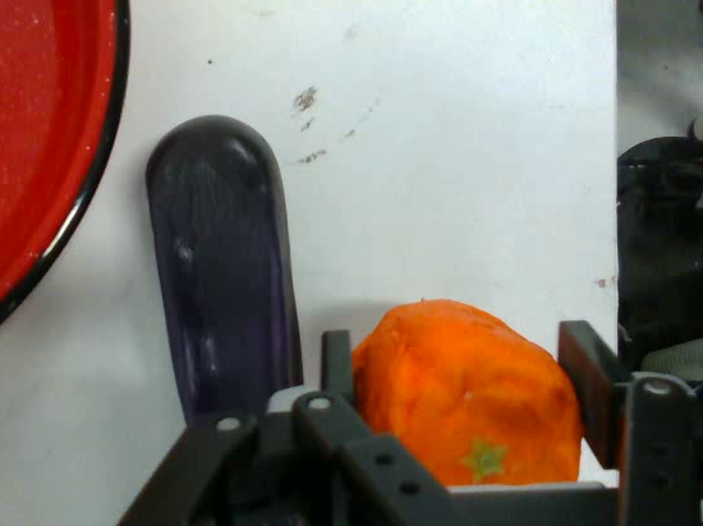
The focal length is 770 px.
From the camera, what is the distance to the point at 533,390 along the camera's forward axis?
0.167 m

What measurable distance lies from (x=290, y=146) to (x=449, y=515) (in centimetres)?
15.7

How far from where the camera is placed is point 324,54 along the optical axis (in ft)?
0.801

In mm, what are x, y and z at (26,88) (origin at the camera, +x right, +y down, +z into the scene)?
(-95, -51, 227)

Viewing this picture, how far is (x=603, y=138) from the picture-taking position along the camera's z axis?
249mm

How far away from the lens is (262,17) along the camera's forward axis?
0.803ft

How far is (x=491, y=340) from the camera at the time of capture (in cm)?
17.6

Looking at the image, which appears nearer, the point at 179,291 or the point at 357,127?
the point at 179,291

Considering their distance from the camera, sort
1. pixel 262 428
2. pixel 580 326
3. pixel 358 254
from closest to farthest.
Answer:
pixel 262 428, pixel 580 326, pixel 358 254

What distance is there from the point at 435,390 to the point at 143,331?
97mm

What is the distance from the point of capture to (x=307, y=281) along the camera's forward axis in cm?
23.0

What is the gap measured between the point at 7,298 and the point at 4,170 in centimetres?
4.2

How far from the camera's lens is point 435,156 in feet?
0.793

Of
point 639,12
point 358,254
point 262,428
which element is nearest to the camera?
point 262,428

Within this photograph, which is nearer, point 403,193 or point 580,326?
point 580,326

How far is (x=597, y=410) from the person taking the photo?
0.533 ft

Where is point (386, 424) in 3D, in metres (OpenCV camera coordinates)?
(0.007, 0.035, 0.165)

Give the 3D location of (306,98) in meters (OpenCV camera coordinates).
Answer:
(-0.014, -0.051, 0.241)

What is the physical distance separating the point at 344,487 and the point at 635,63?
102.8 cm

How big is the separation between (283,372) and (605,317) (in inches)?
4.08

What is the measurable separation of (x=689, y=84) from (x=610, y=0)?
0.866 meters

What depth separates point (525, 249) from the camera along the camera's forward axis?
0.785 ft

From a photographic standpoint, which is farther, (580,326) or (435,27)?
(435,27)
